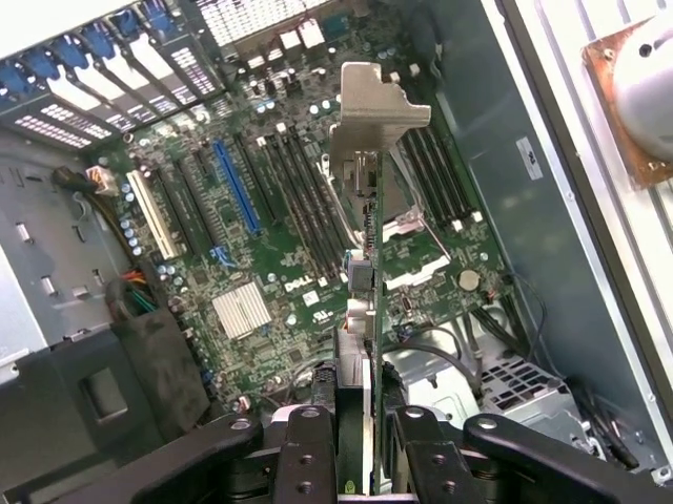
Camera-to-surface at (357, 224) range (metres)? Digits only.
0.392
Camera-to-surface at (569, 239) range (metres)? Digits only.
0.266
Camera-to-surface at (57, 169) range (metres)? Digits only.
0.326
Camera-to-surface at (559, 211) range (metres)? Digits only.
0.263
Camera-to-surface at (670, 145) range (metres)? Digits only.
0.402
